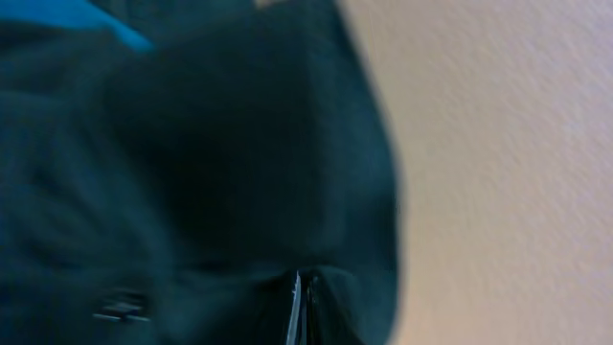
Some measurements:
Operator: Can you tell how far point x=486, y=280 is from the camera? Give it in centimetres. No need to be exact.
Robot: 26 centimetres
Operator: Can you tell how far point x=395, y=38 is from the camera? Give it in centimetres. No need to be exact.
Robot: 22 centimetres
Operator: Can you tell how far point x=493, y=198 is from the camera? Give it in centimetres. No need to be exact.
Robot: 23 centimetres
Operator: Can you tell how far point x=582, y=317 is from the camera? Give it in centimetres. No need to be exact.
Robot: 23 centimetres
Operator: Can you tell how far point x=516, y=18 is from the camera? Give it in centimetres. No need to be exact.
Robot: 18 centimetres
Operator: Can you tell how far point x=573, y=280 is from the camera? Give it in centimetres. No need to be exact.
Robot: 23 centimetres
